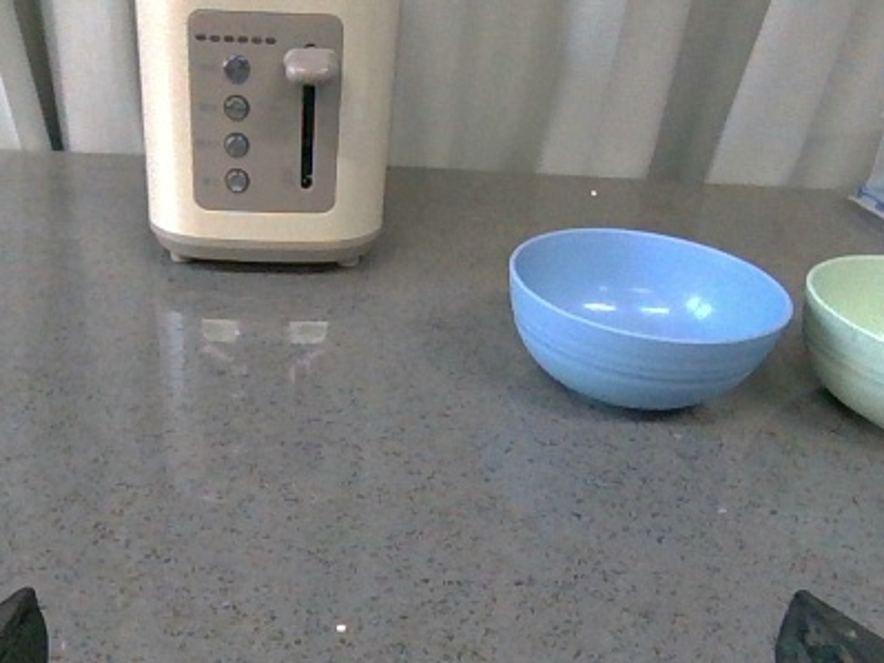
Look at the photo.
Question: Which side would I find the bowl at (661, 291) on relative to my fingers, left or right?
Answer: right

Question: In this wrist-cam shot, should you move up or down to point straight at the beige appliance at (266, 23)?
Answer: up

Question: Determine the axial distance between the fingertips and the beige appliance at (266, 23). Give it in mm.
Answer: 445 mm

Question: How much more must the gripper move forward for its fingers to be level with the bowl at (661, 291)? Give it in mm.
Answer: 381 mm

Question: How far is the beige appliance at (266, 23) displaced sideways from the gripper fingers? Give it in mm.
Answer: 36 mm left

